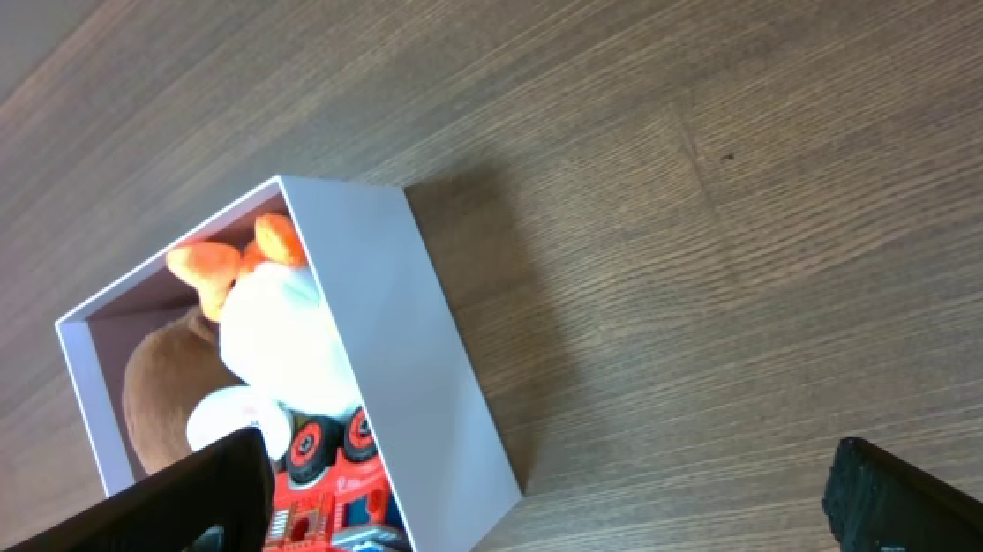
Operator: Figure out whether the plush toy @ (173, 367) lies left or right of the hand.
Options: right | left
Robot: left
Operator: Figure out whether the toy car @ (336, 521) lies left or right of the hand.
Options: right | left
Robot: left
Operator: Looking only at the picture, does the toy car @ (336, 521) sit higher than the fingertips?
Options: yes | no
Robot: no
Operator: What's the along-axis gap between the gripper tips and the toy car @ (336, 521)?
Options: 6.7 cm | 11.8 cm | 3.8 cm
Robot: 11.8 cm
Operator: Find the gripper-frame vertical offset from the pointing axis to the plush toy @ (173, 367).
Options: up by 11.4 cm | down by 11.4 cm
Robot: down by 11.4 cm
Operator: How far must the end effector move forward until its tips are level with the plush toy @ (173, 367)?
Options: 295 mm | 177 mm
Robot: 177 mm
